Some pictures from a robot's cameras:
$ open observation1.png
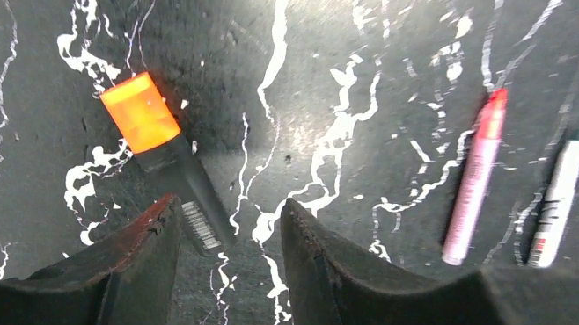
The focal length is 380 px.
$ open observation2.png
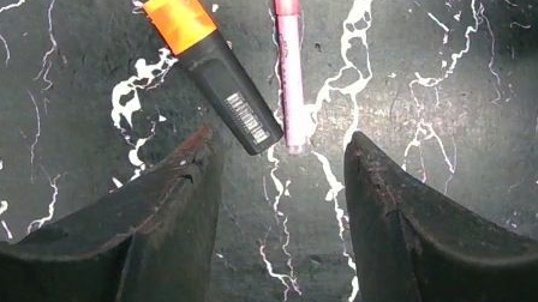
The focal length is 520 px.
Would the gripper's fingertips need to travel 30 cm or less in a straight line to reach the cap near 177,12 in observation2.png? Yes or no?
yes
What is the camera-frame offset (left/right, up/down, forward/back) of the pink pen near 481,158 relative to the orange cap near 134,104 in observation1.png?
right: 18.0 cm, down: 2.5 cm and forward: 2.7 cm
